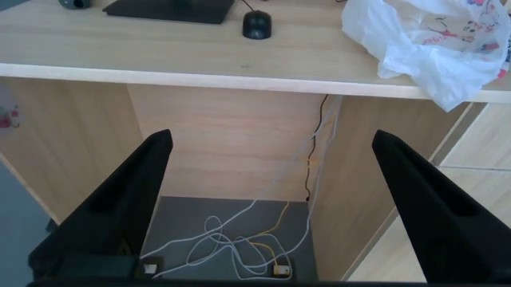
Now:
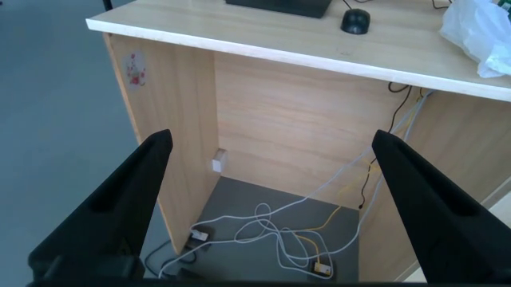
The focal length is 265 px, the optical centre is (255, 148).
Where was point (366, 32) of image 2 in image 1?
[269, 36]
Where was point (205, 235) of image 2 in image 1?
[154, 267]
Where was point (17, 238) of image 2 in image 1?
out of view
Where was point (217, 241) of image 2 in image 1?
[168, 269]
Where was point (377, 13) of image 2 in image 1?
[281, 12]
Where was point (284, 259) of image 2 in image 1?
[242, 271]
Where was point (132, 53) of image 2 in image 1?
out of view
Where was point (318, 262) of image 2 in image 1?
[277, 265]
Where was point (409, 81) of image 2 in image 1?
[317, 90]
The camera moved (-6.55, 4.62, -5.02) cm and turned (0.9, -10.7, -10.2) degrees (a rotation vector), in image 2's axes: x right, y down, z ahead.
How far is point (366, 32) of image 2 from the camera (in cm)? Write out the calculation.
Match in image 1: (269, 36)
Lens distortion: small
Corrected for the turn = (269, 36) rotated by (-0.9, 10.7, 10.2) degrees = (339, 46)
Parallax in x = 339 - 366 = -27 px
Pixels from centre = 339 - 255 = 84 px
Depth = (focal length * move right - pixels from centre * move ahead) / parallax = (265 * (-6.55) - 84 * (-5.02)) / (-27) = (-1735.75 - (-421.68)) / (-27) = -1314.07 / (-27) = 48.7 cm
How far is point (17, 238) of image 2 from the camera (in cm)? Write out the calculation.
Match in image 1: out of view, so can't triangulate
Estimated depth ≈ 113.0 cm
